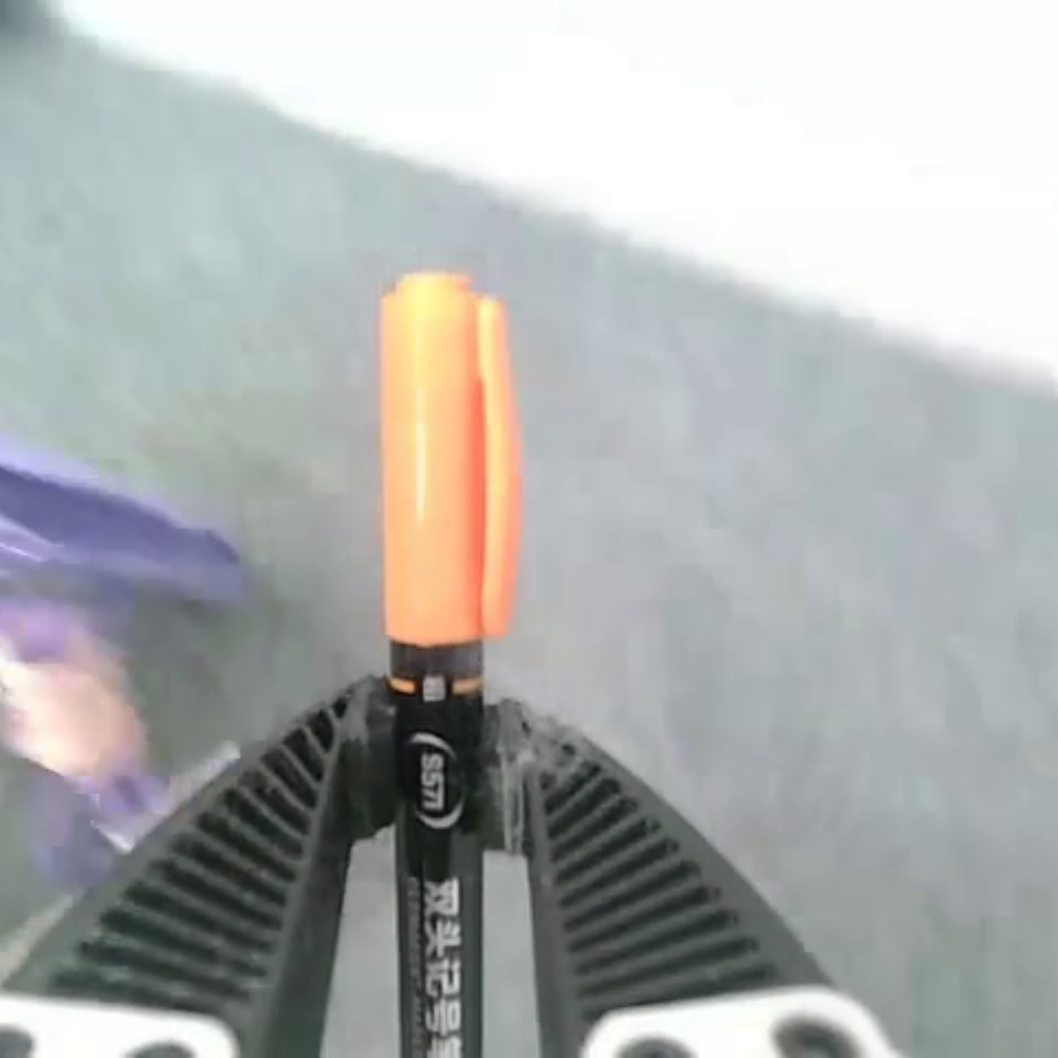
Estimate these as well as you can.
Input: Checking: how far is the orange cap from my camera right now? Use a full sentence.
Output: Measured from the camera, the orange cap is 114mm away.
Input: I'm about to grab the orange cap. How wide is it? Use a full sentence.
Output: For the orange cap, the width is 16mm.
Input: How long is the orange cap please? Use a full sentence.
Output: In the real world, the longest dimension of the orange cap is about 42mm.
